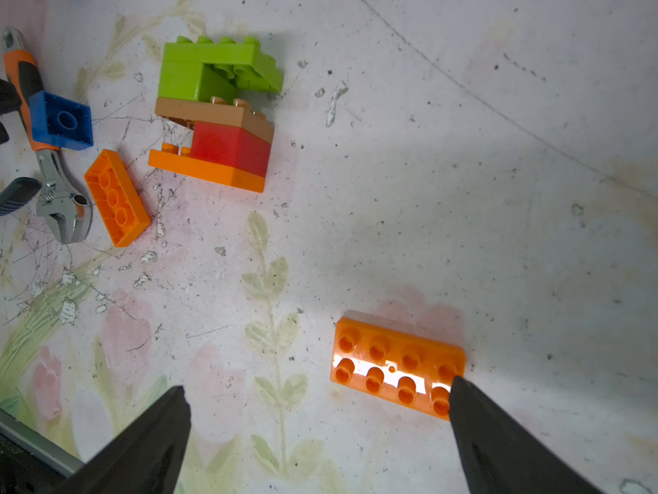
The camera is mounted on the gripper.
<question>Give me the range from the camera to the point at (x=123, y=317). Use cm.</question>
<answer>about 22.1 cm</answer>
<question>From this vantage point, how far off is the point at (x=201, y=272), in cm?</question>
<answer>about 19.3 cm</answer>
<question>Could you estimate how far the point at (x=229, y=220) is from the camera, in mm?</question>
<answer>about 183 mm</answer>
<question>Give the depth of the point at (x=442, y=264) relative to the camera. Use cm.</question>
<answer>about 14.2 cm</answer>
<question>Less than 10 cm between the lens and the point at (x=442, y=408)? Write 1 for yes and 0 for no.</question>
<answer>0</answer>
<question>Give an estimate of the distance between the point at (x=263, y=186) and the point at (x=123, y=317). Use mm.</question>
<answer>about 164 mm</answer>
